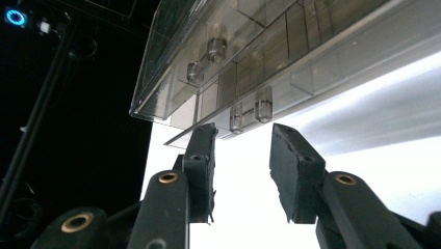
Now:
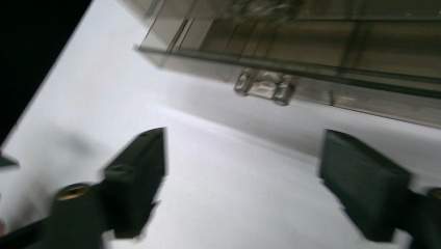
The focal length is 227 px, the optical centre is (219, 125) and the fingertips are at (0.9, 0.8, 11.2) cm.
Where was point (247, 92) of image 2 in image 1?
[241, 129]
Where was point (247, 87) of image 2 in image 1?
[239, 124]
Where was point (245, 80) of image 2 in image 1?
[235, 119]
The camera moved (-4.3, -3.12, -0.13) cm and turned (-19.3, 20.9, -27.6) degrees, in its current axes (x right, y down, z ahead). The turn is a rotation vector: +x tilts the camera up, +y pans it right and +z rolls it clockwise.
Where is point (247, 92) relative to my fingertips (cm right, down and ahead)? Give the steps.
In image 1: (241, 129)
Lens distortion: small
With the camera's turn undone = (241, 129) rotated by (19.3, -20.9, 27.6) degrees = (173, 41)
Parallax in x = 173 - 247 = -74 px
Pixels from centre = 173 - 219 = -46 px
Depth = (focal length * move right - pixels from centre * move ahead) / parallax = (227 * (-4.3) - (-46) * (-0.13)) / (-74) = (-976.1 - 5.98) / (-74) = -982.08 / (-74) = 13.3 cm
Right of the camera = (x - centre x) * depth / focal length = (247 - 219) * 13.3 / 227 = 1.6 cm
Down from the camera = (y - centre y) * depth / focal length = (92 - 125) * 13.3 / 227 = -1.9 cm
Offset = (right, down, depth) - fingertips = (1.6, -1.9, 13.3) - (0.9, 0.8, 11.2) = (0.7, -2.7, 2.1) cm
Between the fingers? no
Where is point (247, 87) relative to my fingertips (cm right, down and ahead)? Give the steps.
In image 1: (239, 124)
Lens distortion: small
With the camera's turn undone = (239, 124) rotated by (19.3, -20.9, 27.6) degrees = (174, 35)
Parallax in x = 174 - 247 = -73 px
Pixels from centre = 174 - 219 = -45 px
Depth = (focal length * move right - pixels from centre * move ahead) / parallax = (227 * (-4.3) - (-45) * (-0.13)) / (-73) = (-976.1 - 5.85) / (-73) = -981.95 / (-73) = 13.5 cm
Right of the camera = (x - centre x) * depth / focal length = (247 - 219) * 13.5 / 227 = 1.7 cm
Down from the camera = (y - centre y) * depth / focal length = (87 - 125) * 13.5 / 227 = -2.3 cm
Offset = (right, down, depth) - fingertips = (1.7, -2.3, 13.5) - (0.9, 0.8, 11.2) = (0.8, -3.1, 2.3) cm
Between the fingers? no
